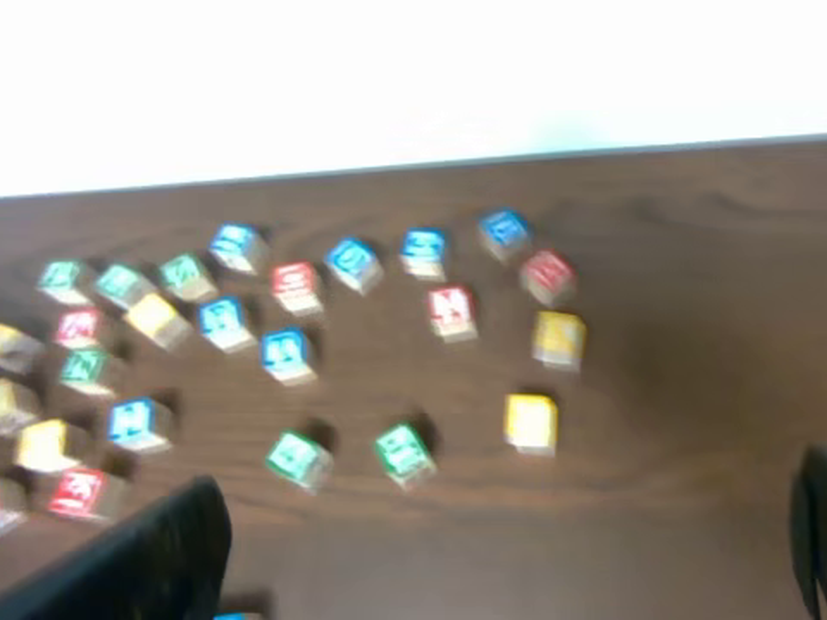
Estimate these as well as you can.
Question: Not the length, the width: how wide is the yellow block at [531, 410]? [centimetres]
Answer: about 3.5 centimetres

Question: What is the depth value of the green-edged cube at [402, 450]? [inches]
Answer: about 16.0 inches

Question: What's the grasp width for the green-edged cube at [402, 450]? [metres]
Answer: about 0.032 metres

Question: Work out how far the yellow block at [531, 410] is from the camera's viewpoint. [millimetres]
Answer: about 414 millimetres

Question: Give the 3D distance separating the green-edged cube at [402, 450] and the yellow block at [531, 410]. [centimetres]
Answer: about 9.9 centimetres

